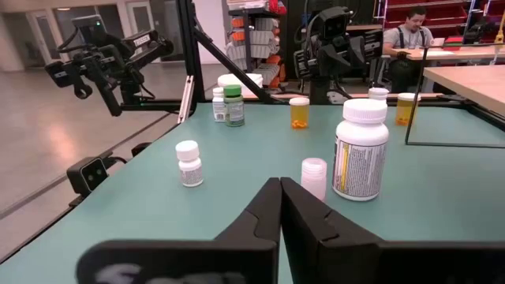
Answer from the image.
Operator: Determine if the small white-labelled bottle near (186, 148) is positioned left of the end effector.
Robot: yep
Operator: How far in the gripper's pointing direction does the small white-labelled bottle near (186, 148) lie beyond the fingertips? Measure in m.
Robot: approx. 0.259 metres
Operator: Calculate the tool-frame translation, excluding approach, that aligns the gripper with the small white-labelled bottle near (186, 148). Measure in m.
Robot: 0.112 metres left, 0.086 metres down
